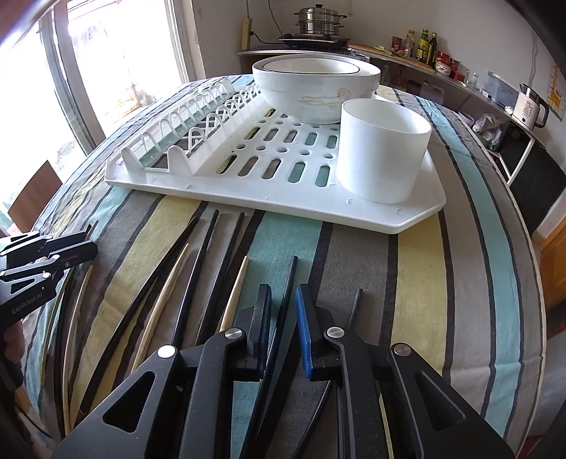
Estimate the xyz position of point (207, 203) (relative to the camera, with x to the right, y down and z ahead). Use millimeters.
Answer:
(-62, -28, 175)

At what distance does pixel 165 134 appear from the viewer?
24.8 cm

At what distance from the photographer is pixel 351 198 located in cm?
15.4

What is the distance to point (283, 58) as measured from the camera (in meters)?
0.228

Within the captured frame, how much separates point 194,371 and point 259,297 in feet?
0.168

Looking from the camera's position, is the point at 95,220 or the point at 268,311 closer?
the point at 268,311

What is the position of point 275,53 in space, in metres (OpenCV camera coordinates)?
(-0.032, -0.996, 0.869)

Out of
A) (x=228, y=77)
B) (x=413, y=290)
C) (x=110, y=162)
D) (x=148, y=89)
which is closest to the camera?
(x=413, y=290)

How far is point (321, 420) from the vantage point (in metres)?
0.085

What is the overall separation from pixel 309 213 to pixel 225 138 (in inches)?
5.81

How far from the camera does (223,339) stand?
72mm

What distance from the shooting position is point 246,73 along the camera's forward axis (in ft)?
3.556

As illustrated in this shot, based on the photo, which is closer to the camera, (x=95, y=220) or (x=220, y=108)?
(x=95, y=220)

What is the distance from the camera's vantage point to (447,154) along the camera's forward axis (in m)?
0.215

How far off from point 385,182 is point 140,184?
0.214 meters

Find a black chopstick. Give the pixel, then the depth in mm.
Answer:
(284, 300), 126 mm

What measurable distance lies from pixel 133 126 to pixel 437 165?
0.517m

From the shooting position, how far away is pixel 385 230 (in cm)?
13.3
